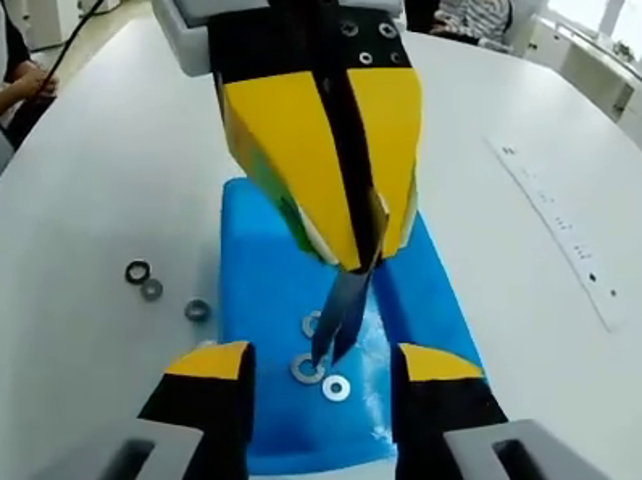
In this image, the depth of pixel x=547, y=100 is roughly 56.7 centimetres.
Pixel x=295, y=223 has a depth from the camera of 8.0 centimetres.
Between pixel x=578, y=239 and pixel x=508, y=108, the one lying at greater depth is pixel x=508, y=108.
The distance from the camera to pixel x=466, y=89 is 49.8 centimetres.
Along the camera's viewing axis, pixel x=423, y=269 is 20.0 centimetres out.
